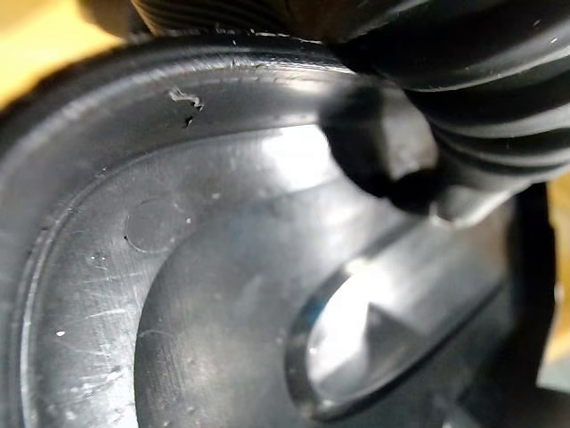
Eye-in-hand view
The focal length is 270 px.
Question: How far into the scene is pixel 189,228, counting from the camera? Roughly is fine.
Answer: 7 cm, roughly.

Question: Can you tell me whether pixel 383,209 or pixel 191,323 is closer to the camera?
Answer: Pixel 191,323.

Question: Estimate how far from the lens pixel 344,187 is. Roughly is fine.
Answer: Pixel 344,187 sits about 9 cm away.

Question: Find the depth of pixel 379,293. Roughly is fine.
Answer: 11 cm from the camera.

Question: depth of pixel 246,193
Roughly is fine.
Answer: That's 8 cm.

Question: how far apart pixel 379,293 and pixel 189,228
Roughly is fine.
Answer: The distance is about 8 cm.

